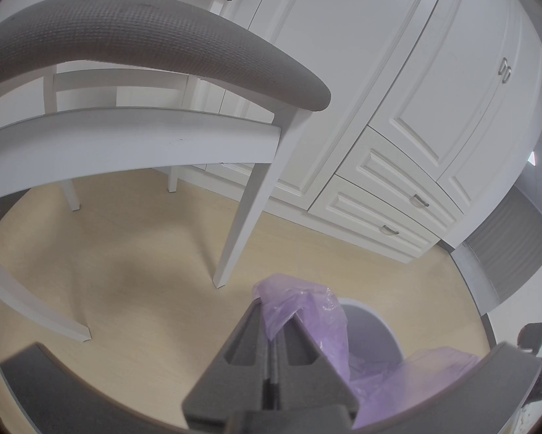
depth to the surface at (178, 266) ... 391 mm
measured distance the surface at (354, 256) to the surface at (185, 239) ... 675 mm
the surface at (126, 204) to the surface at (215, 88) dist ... 436 mm
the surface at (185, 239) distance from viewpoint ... 452 mm
